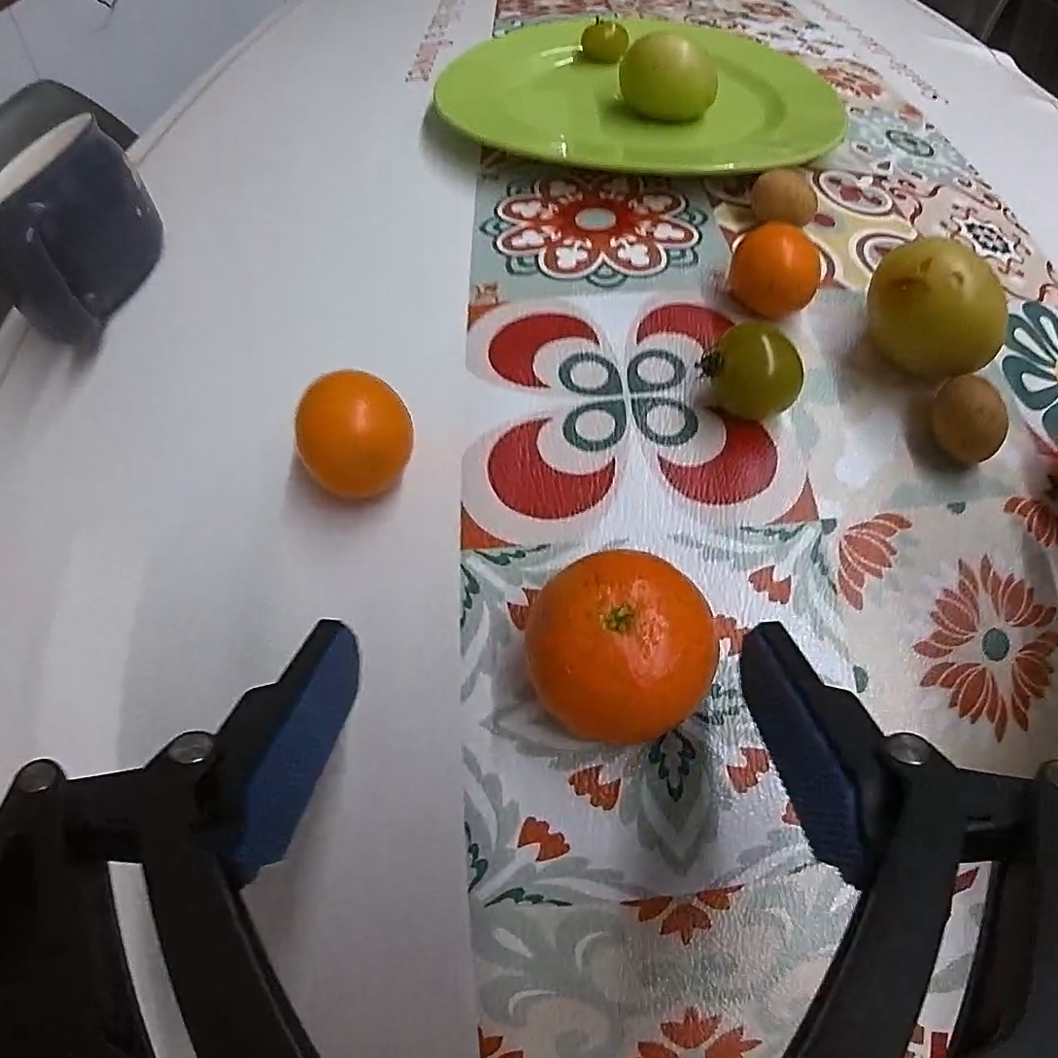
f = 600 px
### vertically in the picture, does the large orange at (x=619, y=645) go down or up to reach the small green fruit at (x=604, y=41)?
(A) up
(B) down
A

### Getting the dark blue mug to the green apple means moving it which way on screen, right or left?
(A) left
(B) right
B

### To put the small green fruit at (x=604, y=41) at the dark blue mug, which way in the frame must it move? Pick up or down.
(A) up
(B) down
B

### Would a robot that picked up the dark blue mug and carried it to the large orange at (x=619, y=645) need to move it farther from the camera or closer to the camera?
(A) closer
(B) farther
A

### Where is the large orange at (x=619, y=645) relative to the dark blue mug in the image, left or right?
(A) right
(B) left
A

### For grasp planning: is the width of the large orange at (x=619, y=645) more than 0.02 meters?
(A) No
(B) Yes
B

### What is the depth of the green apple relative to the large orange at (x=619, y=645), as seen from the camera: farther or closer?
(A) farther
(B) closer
A

